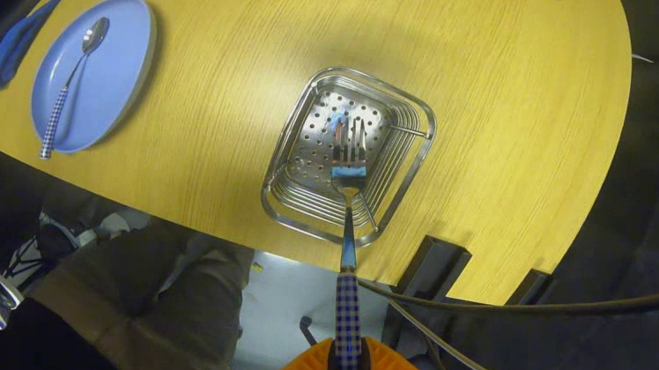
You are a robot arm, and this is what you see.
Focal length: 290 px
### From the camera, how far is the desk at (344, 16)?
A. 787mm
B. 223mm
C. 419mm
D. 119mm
B

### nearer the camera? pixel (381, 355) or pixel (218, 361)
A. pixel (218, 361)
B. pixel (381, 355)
B

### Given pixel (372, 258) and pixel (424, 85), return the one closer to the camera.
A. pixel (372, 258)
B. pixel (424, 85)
B

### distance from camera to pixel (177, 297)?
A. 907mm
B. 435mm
B

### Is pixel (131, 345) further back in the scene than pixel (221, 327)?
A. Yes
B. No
B

